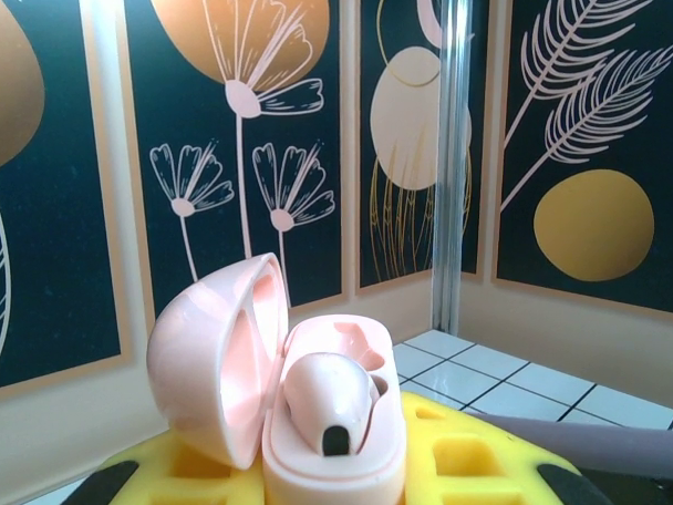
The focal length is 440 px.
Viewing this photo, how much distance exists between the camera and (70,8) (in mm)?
426

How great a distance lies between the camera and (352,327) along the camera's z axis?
0.294ft

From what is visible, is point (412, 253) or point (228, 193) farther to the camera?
point (412, 253)

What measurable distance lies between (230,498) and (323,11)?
2.251 feet

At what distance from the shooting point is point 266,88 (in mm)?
584

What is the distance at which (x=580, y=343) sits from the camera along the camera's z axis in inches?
28.95

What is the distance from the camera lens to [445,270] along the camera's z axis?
0.90 metres

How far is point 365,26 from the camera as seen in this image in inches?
26.99

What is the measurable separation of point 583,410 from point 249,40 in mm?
655

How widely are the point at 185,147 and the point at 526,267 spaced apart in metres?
0.61

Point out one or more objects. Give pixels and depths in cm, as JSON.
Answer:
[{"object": "charging case", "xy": [311, 474], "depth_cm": 5.7}]

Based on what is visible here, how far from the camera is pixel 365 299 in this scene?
777 millimetres

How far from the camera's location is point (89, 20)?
0.44 meters

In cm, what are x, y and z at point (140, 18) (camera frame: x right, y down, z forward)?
(-21.3, -25.4, 46.9)

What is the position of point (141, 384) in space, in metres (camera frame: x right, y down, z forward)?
(-0.238, 0.161, 0.526)

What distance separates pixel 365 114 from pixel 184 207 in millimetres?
341

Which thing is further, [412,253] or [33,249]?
[412,253]

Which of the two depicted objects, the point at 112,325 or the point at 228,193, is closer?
the point at 112,325
